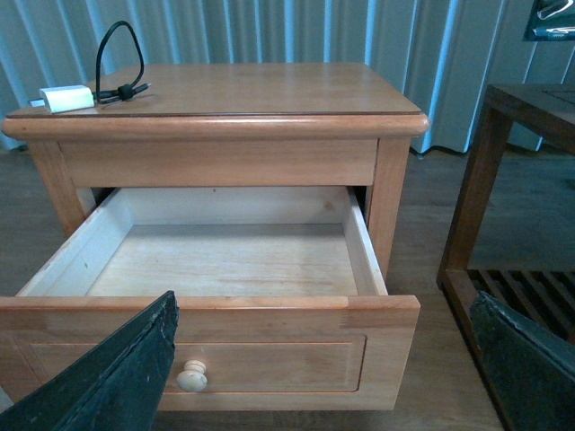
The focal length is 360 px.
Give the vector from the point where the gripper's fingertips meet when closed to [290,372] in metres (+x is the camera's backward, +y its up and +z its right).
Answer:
(-0.214, -0.112, -0.006)

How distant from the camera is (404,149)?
41.8 cm

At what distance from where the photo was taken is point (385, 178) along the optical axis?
1.439 feet

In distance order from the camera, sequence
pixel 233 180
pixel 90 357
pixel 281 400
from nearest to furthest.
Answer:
pixel 90 357, pixel 281 400, pixel 233 180

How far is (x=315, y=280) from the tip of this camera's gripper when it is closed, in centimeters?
36.0

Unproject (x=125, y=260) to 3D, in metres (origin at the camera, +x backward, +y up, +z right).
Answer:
(-0.491, -0.057, -0.224)

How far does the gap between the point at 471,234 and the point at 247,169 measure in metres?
0.606

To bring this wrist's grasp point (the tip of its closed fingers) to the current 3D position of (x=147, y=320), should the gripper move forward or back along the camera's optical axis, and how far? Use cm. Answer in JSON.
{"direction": "back", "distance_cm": 1.9}

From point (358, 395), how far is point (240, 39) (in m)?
1.398

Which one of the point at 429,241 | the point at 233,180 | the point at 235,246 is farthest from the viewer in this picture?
the point at 429,241

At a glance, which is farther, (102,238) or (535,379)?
(102,238)

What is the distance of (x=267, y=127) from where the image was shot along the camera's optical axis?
1.277ft

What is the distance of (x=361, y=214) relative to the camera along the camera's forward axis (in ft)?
1.519

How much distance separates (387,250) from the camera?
1.644ft

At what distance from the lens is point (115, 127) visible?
1.279 ft

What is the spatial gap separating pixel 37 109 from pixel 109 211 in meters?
0.147

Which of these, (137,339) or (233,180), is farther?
(233,180)

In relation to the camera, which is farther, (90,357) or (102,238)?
(102,238)

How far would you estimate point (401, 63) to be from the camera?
150.1cm

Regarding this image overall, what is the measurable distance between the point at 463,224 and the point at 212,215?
0.559 metres

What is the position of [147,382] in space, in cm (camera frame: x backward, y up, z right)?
(-7.9, -3.6, -3.1)

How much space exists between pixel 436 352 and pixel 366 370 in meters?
0.492

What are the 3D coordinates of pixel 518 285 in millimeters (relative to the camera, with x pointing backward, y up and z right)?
(-835, -156, 544)

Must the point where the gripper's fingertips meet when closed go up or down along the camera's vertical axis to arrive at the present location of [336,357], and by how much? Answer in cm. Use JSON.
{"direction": "down", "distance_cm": 9.5}

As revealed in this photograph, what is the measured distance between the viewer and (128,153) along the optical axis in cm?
41.8

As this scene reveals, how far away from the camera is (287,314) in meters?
0.277

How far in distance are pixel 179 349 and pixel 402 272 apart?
76.5 cm
